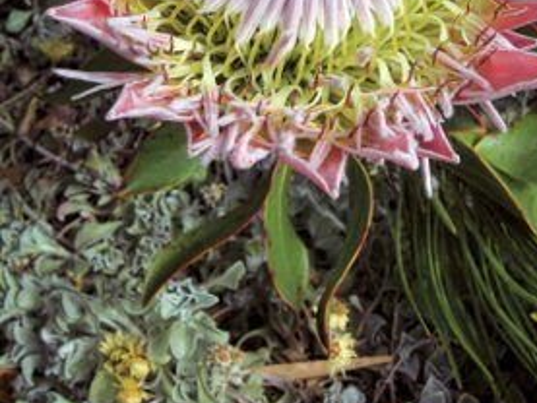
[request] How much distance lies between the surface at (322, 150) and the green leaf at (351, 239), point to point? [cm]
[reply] It's about 4 centimeters.
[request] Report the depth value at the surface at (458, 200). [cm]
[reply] The depth is 70 centimeters.
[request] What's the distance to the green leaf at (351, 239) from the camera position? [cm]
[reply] The green leaf at (351, 239) sits about 61 centimeters away.
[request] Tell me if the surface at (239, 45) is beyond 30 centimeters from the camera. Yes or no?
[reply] yes
